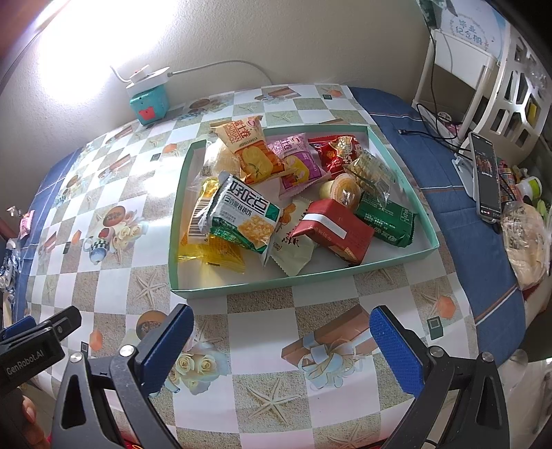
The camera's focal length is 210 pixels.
### Guess how far the white-green cracker pack at [247, 214] is from the lens.
A) 3.7 in
B) 7.2 in
C) 14.1 in
B) 7.2 in

### Guess how far the red box at [336, 233] is from the lens.
A) 2.1 in
B) 7.5 in
C) 4.0 in
D) 14.1 in
B) 7.5 in

### Guess how far the green pack at [386, 218] is from the lens.
A) 3.8 in
B) 8.3 in
B) 8.3 in

### Guess how far the pink pack at [300, 162] is from the lens.
A) 2.2 in
B) 9.3 in
C) 4.5 in
B) 9.3 in

### Guess how far the orange pack at [250, 152] is from the lens.
A) 12.5 in
B) 8.2 in
C) 19.2 in
B) 8.2 in

### Guess how far the shallow teal tray at [242, 287] is from the lens.
A) 12.9 in
B) 7.3 in
B) 7.3 in

### What is the distance between the camera and the spot at pixel [398, 388]?
A) 2.7 in
B) 1.3 in
C) 5.8 in
C) 5.8 in

### Tell which is farther away: the spot at pixel [171, 132] or the spot at pixel [176, 171].
A) the spot at pixel [176, 171]
B) the spot at pixel [171, 132]
B) the spot at pixel [171, 132]

